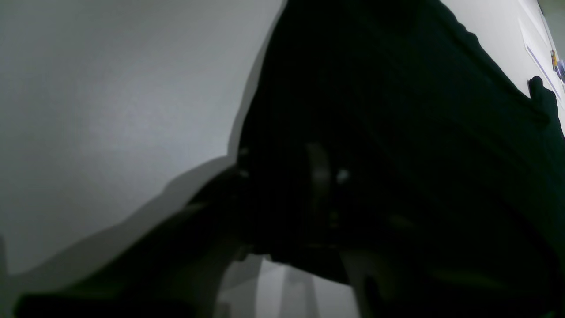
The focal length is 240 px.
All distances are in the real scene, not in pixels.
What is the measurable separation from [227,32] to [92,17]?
0.060 meters

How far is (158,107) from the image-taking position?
10.8 cm

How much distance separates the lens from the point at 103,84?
100 mm

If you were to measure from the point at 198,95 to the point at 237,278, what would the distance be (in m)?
0.089

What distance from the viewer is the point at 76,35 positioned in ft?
0.324

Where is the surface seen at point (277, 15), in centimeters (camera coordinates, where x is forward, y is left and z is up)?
(16.0, 0.7, 9.8)

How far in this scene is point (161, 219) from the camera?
100mm

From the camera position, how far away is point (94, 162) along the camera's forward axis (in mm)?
93

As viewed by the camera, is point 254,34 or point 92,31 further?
point 254,34

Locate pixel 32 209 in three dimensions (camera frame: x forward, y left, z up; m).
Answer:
(0.082, 0.089, -0.017)

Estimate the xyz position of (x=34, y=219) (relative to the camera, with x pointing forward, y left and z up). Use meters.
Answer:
(0.081, 0.088, -0.020)

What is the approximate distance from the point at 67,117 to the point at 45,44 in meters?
0.031

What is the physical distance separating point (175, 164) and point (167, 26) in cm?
7.0

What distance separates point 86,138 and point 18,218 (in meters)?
0.034

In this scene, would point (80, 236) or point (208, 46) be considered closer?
point (80, 236)

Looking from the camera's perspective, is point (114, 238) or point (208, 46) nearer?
point (114, 238)

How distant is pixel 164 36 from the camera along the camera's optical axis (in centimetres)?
11.6

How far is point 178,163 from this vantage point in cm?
10.7

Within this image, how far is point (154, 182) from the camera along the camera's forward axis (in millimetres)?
101

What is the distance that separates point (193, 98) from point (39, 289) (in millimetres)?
91

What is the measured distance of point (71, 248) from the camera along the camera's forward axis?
84 millimetres
